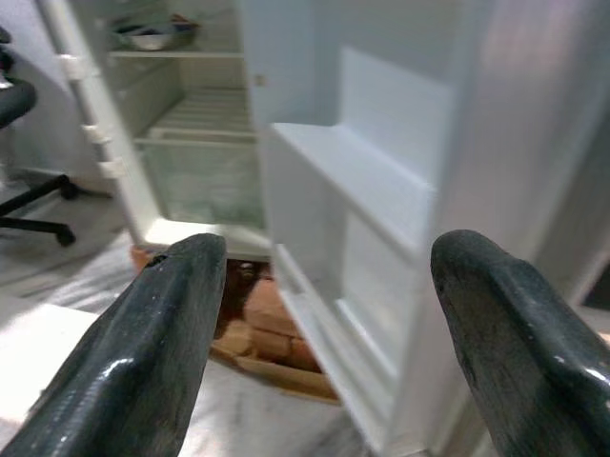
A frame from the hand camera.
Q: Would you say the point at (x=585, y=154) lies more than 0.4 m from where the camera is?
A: No.
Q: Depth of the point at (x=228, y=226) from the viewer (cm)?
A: About 93.5 cm.
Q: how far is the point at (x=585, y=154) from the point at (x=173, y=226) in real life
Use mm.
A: About 871 mm.
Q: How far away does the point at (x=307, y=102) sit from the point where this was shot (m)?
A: About 0.491 m.
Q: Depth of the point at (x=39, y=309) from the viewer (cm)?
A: About 106.0 cm.
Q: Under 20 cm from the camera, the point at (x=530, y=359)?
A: Yes.
